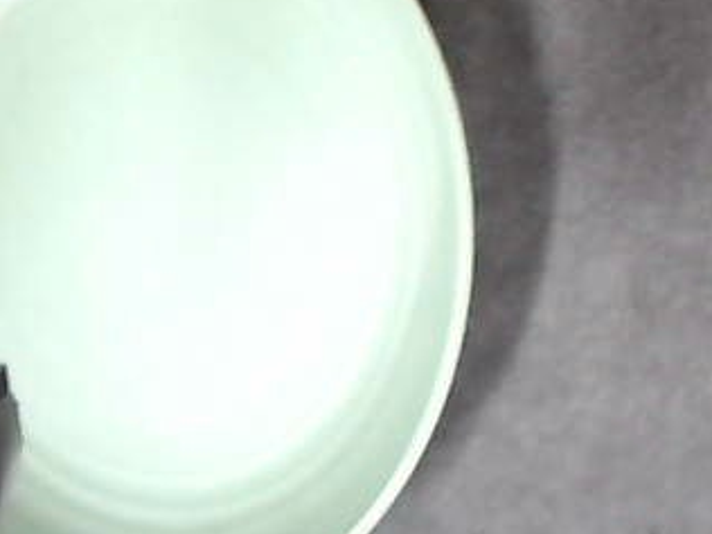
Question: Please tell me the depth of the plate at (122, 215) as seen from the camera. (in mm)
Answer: approximately 268 mm

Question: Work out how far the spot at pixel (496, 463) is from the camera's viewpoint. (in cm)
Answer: approximately 23.9 cm

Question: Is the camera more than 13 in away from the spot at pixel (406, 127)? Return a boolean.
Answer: false

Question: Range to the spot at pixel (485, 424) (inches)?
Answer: approximately 9.4 in

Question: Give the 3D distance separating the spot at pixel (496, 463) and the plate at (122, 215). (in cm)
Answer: approximately 11.5 cm

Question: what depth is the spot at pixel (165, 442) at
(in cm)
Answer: approximately 27.1 cm

